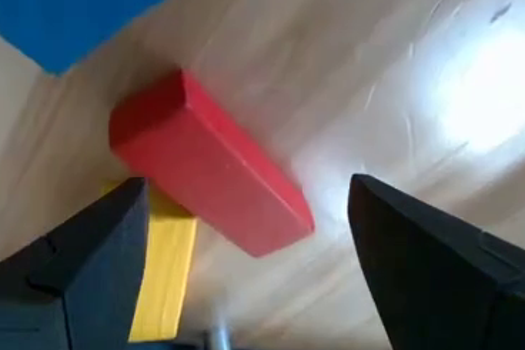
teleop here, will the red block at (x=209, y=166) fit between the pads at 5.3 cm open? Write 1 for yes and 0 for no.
1
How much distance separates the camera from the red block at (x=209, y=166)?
125 mm
